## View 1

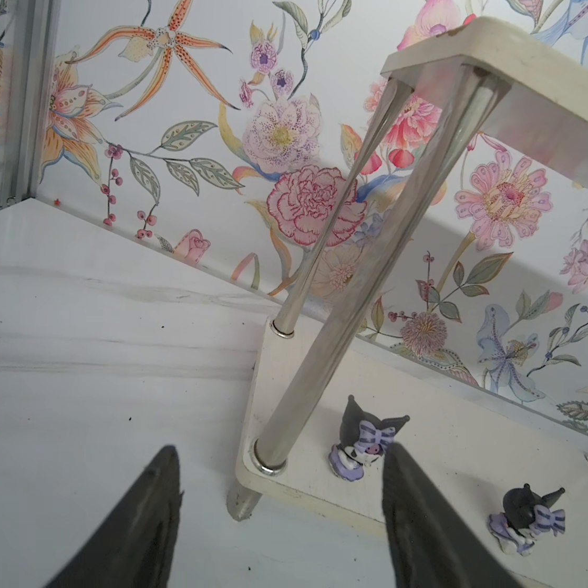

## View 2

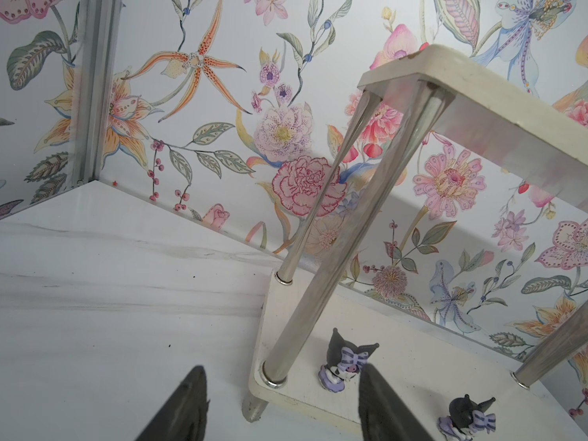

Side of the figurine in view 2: right.
